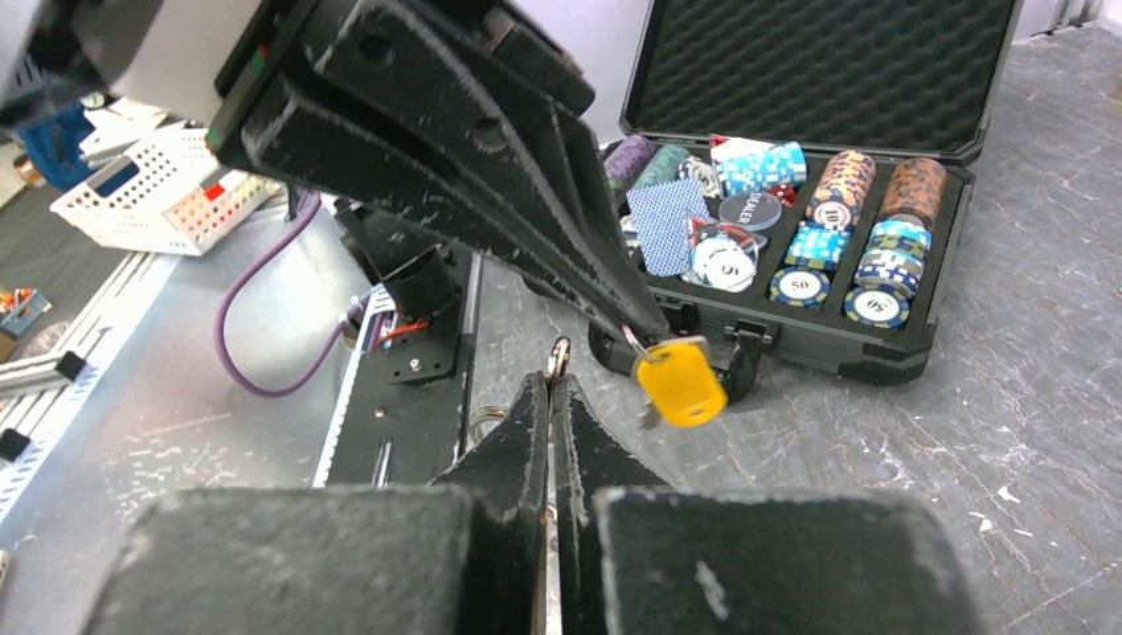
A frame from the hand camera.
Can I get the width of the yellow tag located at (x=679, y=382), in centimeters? 2.0
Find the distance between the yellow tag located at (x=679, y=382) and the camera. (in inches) 6.7
